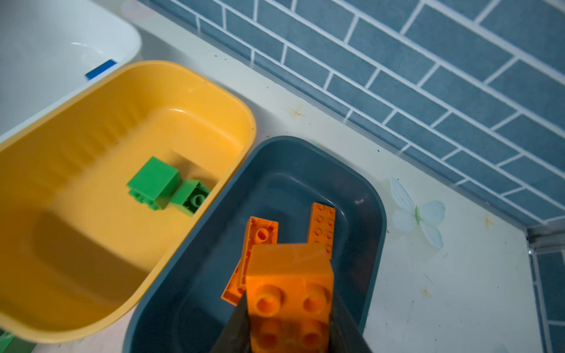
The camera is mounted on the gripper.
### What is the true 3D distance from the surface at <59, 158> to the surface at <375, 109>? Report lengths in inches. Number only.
16.8

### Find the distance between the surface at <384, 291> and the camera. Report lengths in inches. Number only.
10.0

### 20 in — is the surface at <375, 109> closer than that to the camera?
yes

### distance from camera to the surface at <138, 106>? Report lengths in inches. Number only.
9.8

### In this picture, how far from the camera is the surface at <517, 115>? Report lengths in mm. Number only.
270

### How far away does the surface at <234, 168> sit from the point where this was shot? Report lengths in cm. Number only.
19.9

